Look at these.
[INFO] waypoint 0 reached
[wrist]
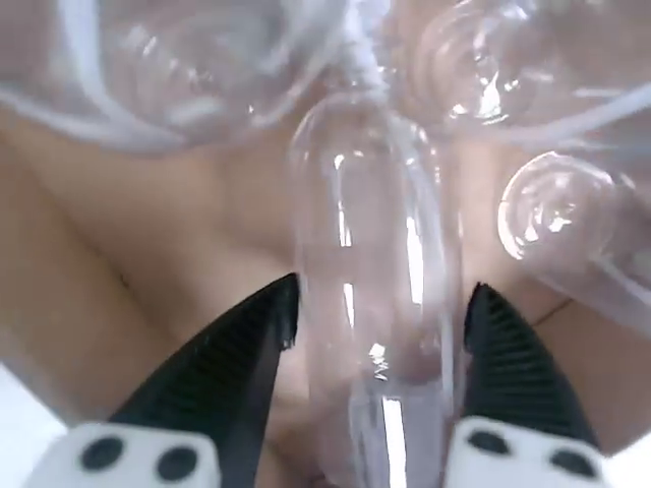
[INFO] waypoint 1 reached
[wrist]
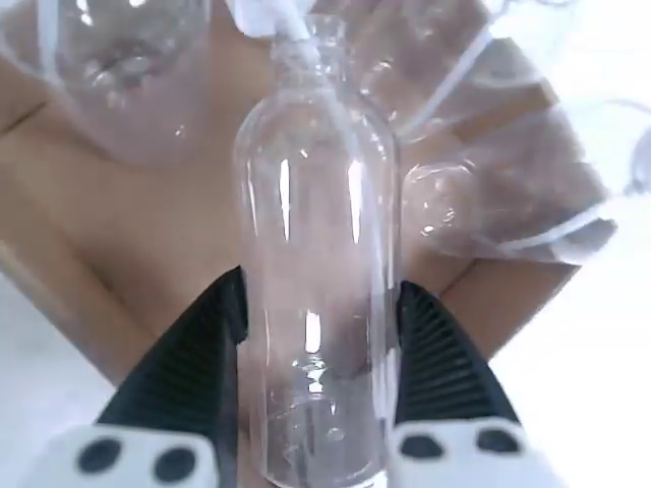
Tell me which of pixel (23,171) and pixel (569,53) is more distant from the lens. Pixel (569,53)
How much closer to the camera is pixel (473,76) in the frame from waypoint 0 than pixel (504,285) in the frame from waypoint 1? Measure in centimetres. 3.8 cm
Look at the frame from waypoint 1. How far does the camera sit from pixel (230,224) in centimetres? Roughly 18.2 cm
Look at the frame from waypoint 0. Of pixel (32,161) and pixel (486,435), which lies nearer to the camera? Pixel (486,435)
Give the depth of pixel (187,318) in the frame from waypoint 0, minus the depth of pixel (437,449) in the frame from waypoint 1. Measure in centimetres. 8.0 cm
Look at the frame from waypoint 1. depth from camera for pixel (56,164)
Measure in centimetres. Roughly 16.9 cm
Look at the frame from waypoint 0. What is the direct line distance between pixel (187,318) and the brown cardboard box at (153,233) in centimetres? Roughly 3.1 cm
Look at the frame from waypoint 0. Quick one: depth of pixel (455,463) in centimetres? Roughly 7.4 cm
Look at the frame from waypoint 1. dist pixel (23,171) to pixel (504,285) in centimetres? Roughly 18.6 cm
